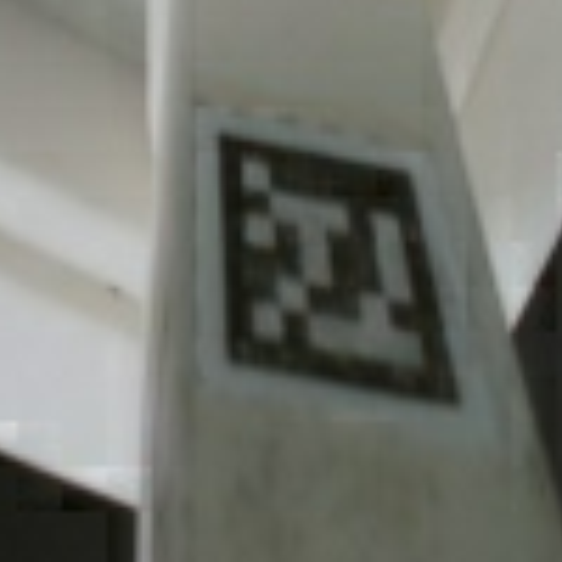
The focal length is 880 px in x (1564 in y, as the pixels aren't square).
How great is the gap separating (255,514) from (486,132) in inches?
2.87

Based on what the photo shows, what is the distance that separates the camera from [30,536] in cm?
18.6

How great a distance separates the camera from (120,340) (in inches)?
5.23

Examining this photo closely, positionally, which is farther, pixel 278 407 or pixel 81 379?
pixel 81 379

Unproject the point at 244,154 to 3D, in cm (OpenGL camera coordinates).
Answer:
(-0.4, 0.7, -8.6)

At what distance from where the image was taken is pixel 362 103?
94 millimetres

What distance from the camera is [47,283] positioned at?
0.129 meters

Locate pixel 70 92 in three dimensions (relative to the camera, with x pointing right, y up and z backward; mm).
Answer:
(-32, 16, -132)

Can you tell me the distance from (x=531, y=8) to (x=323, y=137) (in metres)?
0.044

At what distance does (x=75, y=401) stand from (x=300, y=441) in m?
0.075

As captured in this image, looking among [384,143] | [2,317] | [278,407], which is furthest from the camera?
[2,317]

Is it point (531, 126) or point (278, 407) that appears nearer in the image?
point (278, 407)

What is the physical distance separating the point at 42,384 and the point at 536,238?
75mm

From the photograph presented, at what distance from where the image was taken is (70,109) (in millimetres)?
130

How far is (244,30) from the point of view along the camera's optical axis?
0.315ft

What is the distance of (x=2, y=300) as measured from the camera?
0.417 ft

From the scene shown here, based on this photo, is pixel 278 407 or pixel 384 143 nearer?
pixel 278 407

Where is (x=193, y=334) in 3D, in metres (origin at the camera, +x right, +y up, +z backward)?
(-0.007, -0.002, -0.073)

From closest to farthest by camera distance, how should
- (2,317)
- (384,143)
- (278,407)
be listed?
(278,407)
(384,143)
(2,317)

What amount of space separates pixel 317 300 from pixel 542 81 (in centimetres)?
6.0

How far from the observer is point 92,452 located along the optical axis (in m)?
0.141

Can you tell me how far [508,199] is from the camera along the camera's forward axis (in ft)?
0.437

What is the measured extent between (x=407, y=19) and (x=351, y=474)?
0.043m
